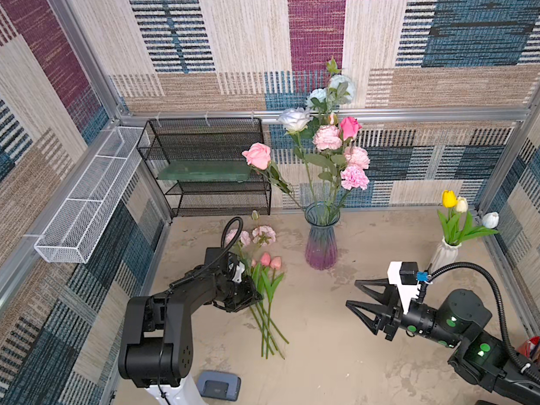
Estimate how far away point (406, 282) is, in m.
0.555
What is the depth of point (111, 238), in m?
0.929
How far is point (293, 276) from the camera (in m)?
1.048
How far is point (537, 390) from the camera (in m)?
0.489
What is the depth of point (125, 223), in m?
1.004
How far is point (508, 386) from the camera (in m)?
0.512
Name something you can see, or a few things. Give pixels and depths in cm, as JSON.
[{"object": "green mat on shelf", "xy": [183, 170], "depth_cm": 99.5}, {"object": "white tulip bud", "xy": [491, 219], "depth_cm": 78.3}, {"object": "cream white tulip", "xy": [461, 205], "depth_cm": 83.1}, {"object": "black wire shelf rack", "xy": [202, 163], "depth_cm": 108.9}, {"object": "white wire mesh basket", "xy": [110, 163], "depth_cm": 88.2}, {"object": "purple glass vase", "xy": [322, 217], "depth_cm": 95.5}]
